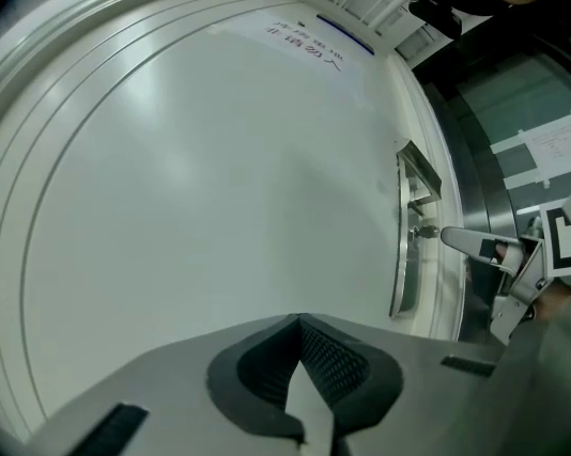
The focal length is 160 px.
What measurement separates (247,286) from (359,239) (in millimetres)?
138

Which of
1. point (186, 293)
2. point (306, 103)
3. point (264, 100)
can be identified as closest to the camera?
point (186, 293)

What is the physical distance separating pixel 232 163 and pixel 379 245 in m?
0.200

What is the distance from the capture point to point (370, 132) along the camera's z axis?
24.1 cm

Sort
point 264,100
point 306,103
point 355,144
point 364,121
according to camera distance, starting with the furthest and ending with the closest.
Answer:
point 364,121 → point 355,144 → point 306,103 → point 264,100

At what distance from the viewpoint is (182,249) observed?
115mm

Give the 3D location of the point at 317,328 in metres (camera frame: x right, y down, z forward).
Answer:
(0.017, 0.058, 0.082)

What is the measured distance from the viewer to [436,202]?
0.791ft

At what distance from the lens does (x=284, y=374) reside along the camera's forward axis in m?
0.078

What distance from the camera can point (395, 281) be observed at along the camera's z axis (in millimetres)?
197

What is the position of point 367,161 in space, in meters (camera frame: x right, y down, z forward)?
(0.122, -0.102, 0.219)

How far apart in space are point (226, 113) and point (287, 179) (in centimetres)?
9.8

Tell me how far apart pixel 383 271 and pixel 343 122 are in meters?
0.231

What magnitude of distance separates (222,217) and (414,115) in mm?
556

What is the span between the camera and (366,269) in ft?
0.588

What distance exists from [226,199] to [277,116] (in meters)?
0.120

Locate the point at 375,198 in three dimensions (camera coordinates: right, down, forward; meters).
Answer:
(0.129, -0.044, 0.210)

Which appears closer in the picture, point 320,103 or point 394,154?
point 320,103

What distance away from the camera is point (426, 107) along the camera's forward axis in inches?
14.11

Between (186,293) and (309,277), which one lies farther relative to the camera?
(309,277)

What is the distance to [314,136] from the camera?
7.38 inches

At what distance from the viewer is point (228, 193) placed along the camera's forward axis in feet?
0.448
